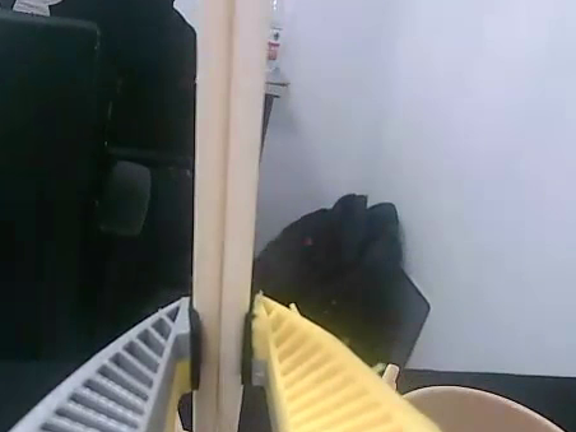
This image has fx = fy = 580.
Of pixel (21, 121) and pixel (395, 42), the shallower in depth is pixel (21, 121).
Of pixel (445, 274) and pixel (375, 91), the shallower in depth is pixel (445, 274).
Pixel (459, 236) appears at a camera distance of 1062 mm.
The Euclidean distance from pixel (459, 236) to pixel (440, 18) measures 421 mm.
In camera coordinates, pixel (418, 136) has a depth of 1175 mm.
From the look of it, pixel (440, 18) is 1126 mm from the camera.
